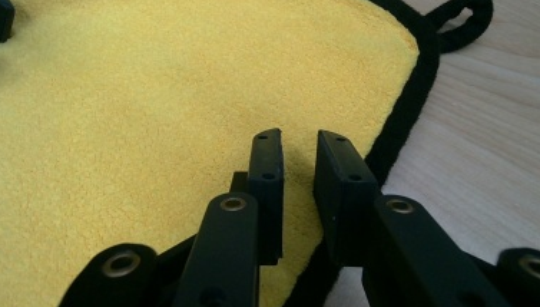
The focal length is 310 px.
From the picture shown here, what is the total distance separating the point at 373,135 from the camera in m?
0.11

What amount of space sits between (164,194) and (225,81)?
5.0 centimetres

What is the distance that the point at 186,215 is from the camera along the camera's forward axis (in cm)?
9.2

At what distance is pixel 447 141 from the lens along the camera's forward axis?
4.96 inches

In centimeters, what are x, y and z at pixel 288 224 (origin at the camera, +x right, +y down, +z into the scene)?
(0.6, 2.1, 9.2)

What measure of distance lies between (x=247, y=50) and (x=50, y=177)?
0.09m

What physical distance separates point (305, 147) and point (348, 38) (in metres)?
0.06

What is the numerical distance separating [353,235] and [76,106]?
0.338 ft

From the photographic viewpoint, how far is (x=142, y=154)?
0.332 feet

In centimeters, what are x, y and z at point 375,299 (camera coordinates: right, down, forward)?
(2.2, 3.1, 6.6)

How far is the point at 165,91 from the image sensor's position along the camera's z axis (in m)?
0.12

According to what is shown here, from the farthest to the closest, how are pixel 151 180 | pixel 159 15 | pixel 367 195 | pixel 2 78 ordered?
pixel 159 15, pixel 2 78, pixel 151 180, pixel 367 195

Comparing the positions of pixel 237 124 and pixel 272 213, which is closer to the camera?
pixel 272 213

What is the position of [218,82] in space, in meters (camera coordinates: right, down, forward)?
(-0.020, -0.027, 0.120)

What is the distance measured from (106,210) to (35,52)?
0.278 ft

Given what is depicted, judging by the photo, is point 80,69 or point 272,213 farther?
point 80,69

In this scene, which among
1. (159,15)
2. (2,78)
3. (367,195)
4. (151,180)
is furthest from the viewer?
(159,15)

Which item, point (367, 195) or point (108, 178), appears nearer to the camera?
point (367, 195)

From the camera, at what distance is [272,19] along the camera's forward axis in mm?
142

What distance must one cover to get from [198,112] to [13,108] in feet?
0.21

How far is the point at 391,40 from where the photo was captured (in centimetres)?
13.0

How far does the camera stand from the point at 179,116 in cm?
10.9

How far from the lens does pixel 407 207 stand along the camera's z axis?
0.218ft
